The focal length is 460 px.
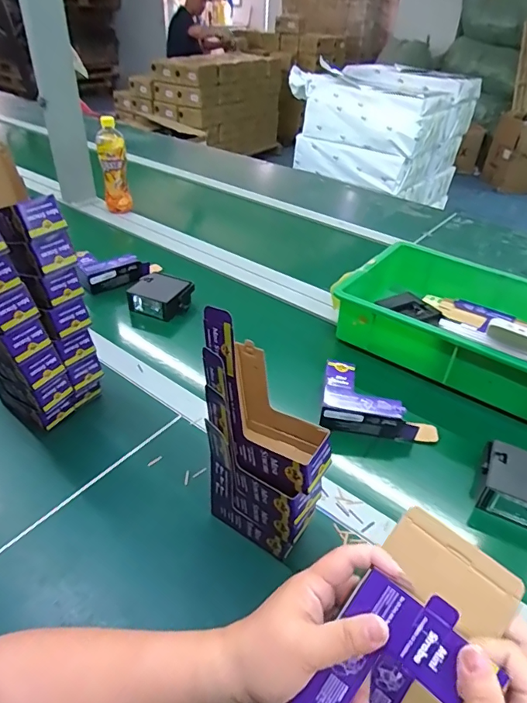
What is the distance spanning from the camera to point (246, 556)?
1.625ft

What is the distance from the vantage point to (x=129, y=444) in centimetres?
58.1

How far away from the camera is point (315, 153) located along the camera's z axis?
6.690ft

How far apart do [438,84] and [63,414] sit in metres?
2.064

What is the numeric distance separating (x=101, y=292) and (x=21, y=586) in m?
0.547

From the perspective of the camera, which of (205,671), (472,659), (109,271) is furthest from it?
(109,271)

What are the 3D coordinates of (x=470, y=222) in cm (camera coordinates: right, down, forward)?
(55.4, -34.6, 123.5)

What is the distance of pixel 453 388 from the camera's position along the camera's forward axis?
27.01 inches

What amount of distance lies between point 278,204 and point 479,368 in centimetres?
59.2

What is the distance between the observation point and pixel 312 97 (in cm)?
198.8

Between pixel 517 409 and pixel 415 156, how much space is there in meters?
1.488

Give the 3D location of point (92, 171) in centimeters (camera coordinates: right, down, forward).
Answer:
(-45.9, -48.4, 123.6)

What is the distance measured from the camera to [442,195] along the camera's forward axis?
2.246m

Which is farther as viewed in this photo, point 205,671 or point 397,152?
point 397,152

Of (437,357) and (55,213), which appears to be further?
(437,357)

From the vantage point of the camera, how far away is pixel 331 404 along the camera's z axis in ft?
1.991

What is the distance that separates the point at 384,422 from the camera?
600mm

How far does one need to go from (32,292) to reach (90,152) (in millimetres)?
870

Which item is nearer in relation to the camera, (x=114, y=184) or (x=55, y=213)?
(x=55, y=213)

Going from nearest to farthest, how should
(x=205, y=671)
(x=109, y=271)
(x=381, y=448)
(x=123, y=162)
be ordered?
(x=205, y=671) → (x=381, y=448) → (x=109, y=271) → (x=123, y=162)

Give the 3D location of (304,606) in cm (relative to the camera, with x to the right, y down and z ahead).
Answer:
(2.7, 17.2, 31.1)

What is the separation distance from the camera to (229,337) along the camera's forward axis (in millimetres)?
363

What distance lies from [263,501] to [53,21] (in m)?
1.125
